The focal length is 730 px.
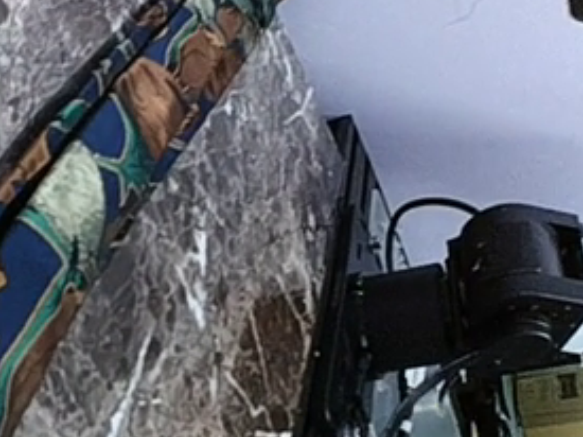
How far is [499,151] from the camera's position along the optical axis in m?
0.617

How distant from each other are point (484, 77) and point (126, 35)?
0.370m

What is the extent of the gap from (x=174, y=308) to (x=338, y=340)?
0.165m

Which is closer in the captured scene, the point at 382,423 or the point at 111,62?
the point at 111,62

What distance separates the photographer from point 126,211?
0.227 metres

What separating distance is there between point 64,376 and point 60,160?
0.063 meters

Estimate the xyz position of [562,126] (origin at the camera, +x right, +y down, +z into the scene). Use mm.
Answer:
(232, -83, 593)

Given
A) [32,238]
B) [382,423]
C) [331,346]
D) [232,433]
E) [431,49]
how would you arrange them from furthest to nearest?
[431,49]
[382,423]
[331,346]
[232,433]
[32,238]

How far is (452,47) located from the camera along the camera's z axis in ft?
1.868

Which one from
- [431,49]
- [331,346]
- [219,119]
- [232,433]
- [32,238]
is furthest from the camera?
[431,49]

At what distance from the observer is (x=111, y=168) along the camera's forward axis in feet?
0.732

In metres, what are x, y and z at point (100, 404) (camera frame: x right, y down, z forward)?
(-0.058, 0.057, 0.213)

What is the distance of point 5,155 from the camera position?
0.198 meters

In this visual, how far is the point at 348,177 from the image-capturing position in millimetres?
559

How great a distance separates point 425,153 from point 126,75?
1.341ft

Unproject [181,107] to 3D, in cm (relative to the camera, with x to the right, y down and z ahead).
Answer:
(-4.3, -4.4, 28.5)

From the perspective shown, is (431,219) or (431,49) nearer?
(431,49)

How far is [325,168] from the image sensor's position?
50.3cm

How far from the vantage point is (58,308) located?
18.1 cm

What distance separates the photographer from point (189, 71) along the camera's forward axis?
30.1 centimetres

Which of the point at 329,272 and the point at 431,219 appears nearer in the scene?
the point at 329,272

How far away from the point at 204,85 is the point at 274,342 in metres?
0.126

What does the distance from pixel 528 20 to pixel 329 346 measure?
1.045 ft
